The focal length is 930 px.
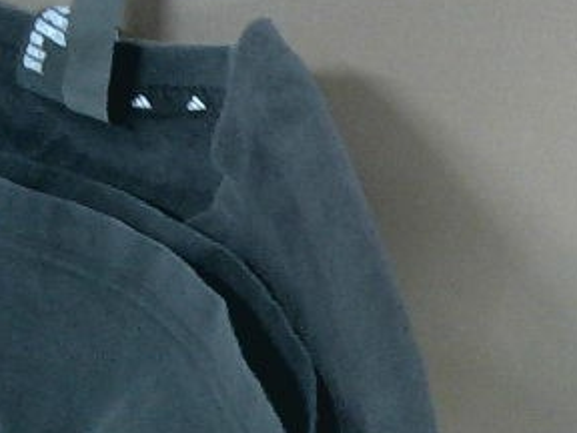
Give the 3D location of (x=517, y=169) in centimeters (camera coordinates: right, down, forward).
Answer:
(7.5, -1.5, 29.7)

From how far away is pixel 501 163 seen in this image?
0.975 feet

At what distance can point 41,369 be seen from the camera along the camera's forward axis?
30.6cm

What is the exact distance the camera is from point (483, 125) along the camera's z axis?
29.5 cm

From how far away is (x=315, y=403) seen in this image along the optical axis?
0.774ft

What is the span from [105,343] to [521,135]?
0.483 ft

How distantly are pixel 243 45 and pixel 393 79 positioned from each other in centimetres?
7.0

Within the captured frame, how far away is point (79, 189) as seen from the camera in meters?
0.309

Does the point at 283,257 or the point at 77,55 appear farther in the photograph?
the point at 77,55

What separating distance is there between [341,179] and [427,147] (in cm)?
8.1

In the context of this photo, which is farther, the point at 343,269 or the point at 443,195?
the point at 443,195

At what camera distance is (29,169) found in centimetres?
31.5

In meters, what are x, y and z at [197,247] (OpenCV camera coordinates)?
(-0.027, 0.009, 0.285)

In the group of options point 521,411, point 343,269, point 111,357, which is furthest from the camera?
point 521,411

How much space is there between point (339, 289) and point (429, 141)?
9.5 cm

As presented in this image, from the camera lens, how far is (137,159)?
31.0cm

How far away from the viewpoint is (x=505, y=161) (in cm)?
29.7

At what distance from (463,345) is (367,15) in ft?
0.381

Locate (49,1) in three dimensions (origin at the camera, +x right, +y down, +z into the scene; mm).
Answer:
(-78, -71, 311)

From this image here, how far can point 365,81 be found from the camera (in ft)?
0.980

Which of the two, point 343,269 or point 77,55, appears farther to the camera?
point 77,55

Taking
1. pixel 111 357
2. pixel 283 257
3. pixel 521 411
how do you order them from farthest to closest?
pixel 521 411
pixel 111 357
pixel 283 257
